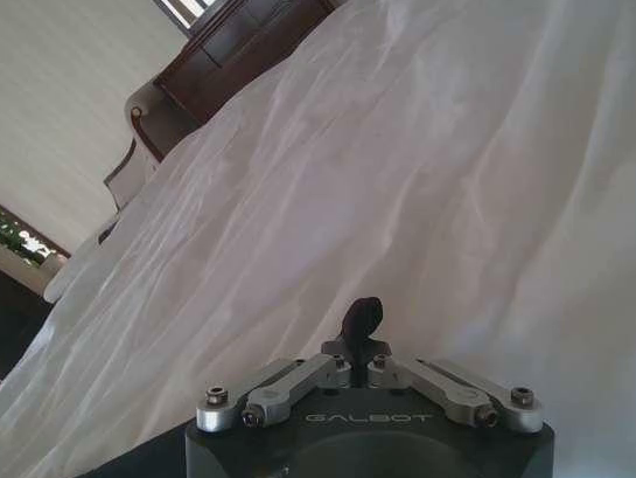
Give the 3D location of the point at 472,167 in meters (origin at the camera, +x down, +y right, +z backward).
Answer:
(-0.048, 0.103, -0.303)

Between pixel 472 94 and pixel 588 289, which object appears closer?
pixel 588 289

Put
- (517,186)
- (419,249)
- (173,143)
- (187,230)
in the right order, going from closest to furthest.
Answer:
(517,186), (419,249), (187,230), (173,143)

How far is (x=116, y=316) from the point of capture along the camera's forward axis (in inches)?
24.53

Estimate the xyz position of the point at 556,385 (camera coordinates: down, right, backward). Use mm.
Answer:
(56, 91, -170)

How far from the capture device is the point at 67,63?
132.06 inches

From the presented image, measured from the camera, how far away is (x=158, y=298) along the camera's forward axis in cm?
54.4

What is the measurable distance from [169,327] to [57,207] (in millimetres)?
4176

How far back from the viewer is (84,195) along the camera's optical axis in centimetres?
396.9

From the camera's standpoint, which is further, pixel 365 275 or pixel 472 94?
pixel 472 94

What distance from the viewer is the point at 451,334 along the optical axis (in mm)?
223

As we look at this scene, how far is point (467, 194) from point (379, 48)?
0.423m

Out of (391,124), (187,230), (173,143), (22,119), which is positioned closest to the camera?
(391,124)

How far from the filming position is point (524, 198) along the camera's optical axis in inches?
9.74

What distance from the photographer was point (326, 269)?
0.347m

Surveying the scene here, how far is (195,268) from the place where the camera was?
538 millimetres

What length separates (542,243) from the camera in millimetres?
218

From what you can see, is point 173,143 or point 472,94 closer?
point 472,94

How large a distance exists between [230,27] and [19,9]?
1.609m

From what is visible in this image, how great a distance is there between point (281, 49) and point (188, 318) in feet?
8.584

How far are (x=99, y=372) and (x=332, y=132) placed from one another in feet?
1.228

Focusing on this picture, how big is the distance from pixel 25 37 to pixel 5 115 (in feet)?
2.175

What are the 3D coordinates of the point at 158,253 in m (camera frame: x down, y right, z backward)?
(0.022, -0.245, -0.709)
